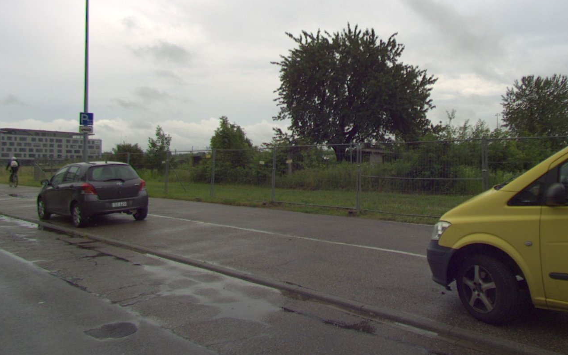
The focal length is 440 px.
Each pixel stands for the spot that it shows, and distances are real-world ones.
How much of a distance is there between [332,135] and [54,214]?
22.0m

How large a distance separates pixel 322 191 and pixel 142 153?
24.7 metres

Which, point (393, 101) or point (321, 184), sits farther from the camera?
point (393, 101)

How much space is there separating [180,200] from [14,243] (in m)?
8.57

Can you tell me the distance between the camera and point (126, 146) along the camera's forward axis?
41.2 metres

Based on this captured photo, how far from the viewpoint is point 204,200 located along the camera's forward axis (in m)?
16.5

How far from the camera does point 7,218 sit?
44.7 ft

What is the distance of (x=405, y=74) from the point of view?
114 feet

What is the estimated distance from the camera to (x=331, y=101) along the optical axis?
1208 inches

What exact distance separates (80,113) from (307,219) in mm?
8946

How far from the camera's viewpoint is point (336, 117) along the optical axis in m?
31.0

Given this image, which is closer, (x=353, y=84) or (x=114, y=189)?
(x=114, y=189)

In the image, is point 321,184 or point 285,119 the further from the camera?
point 285,119

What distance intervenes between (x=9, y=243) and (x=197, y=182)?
2196 centimetres

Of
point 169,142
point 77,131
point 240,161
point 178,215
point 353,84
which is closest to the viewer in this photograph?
point 178,215

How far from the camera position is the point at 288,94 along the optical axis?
3197cm

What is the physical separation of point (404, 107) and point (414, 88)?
294cm

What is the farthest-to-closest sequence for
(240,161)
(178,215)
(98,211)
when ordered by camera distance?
(240,161)
(178,215)
(98,211)

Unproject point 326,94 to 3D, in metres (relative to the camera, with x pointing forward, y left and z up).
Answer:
(34.01, -3.32, 6.24)

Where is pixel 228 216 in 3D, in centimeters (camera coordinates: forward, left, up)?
(1246, 151, -105)

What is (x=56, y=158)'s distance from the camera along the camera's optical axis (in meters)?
29.1

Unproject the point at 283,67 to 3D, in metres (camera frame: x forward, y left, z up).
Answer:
(33.53, 0.02, 8.11)

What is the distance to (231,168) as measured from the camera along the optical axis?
29.0 m
